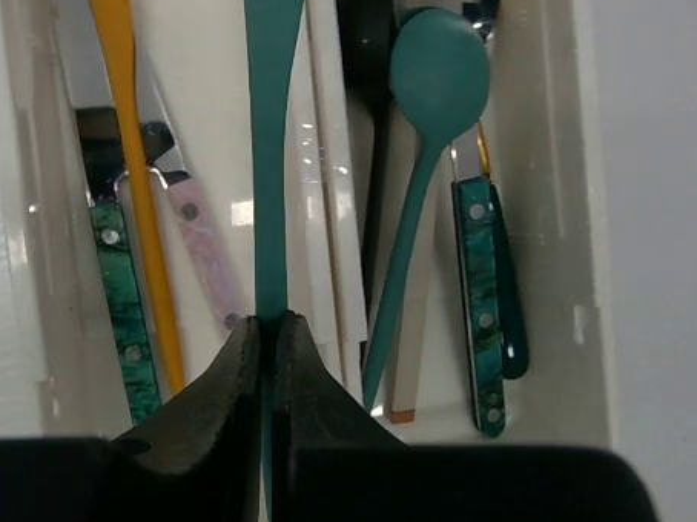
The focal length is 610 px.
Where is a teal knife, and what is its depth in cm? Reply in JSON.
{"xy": [80, 49], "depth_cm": 22.4}
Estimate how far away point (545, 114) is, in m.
0.223
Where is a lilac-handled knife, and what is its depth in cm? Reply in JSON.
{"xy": [206, 246], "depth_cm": 23.7}
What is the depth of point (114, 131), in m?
0.228
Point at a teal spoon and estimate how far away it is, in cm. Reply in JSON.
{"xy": [438, 65], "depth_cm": 20.7}
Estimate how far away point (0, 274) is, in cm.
23.4
